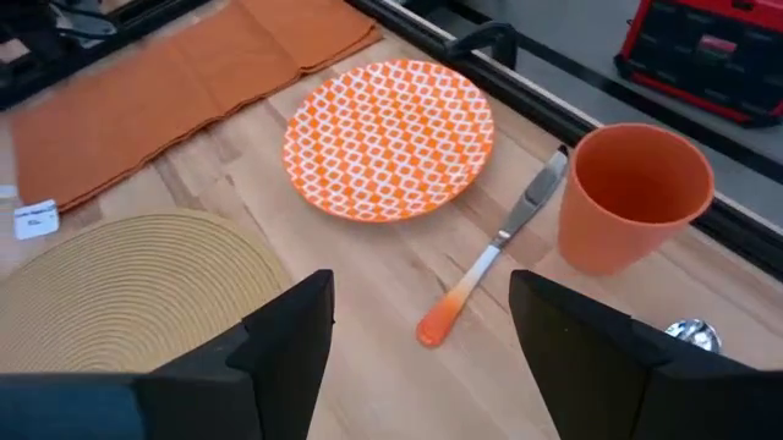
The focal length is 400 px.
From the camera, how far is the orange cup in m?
0.288

